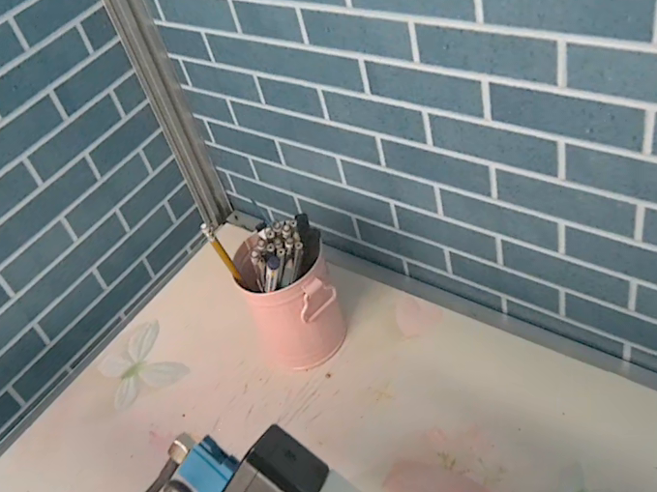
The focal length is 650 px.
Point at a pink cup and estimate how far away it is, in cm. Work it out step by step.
Position in the image: (299, 318)
Endpoints: (259, 334), (337, 303)
Size in pixels = √((337 − 259)² + (334 − 303)²) = 84 px
True size ≈ 8.2 cm
Distance = focal length × true size ÷ size in pixels = 650 × 8.2 ÷ 84 = 63.5 cm
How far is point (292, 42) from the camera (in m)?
0.633
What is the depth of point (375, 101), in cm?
61.2
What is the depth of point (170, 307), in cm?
80.0
